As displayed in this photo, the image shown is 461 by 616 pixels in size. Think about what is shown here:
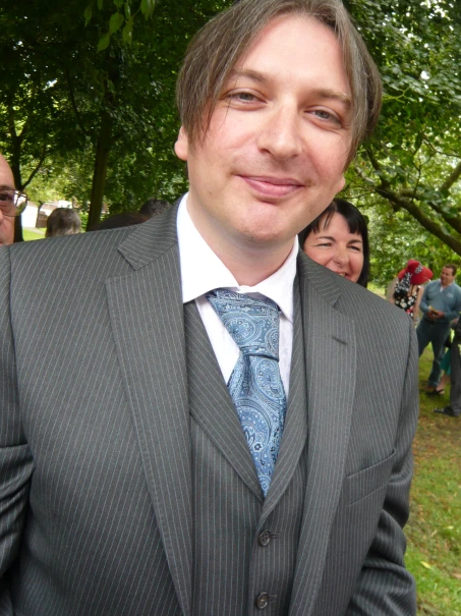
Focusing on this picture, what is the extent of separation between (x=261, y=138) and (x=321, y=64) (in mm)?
241

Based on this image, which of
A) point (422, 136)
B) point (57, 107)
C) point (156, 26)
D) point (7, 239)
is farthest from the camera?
point (57, 107)

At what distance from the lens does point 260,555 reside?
1.36 metres

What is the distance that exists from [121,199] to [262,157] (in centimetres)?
1033

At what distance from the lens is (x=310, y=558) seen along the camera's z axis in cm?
140

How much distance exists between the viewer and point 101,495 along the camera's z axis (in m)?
1.28

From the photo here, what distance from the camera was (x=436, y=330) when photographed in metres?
11.2

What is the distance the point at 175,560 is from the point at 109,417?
0.31 metres

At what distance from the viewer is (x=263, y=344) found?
1519mm

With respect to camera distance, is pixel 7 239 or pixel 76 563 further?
pixel 7 239

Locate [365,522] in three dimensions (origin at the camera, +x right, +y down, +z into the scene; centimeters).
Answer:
(33, 52, 156)

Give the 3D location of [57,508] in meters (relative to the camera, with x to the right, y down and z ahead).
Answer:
(-0.35, 0.41, 1.30)

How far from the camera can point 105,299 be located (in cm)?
143

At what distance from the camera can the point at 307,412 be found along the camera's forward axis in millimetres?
1512

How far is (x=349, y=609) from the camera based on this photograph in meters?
1.68

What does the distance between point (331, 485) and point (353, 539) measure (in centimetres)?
19

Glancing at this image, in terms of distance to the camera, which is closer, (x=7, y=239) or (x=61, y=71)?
(x=7, y=239)

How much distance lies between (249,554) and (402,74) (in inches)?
213

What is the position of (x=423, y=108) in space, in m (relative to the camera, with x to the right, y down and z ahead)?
(1.95, -2.02, 6.38)

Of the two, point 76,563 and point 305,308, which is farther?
point 305,308

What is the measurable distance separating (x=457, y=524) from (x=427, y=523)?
0.29 m

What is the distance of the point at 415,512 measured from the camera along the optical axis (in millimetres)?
6256

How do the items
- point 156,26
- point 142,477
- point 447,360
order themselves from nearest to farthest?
point 142,477 → point 156,26 → point 447,360
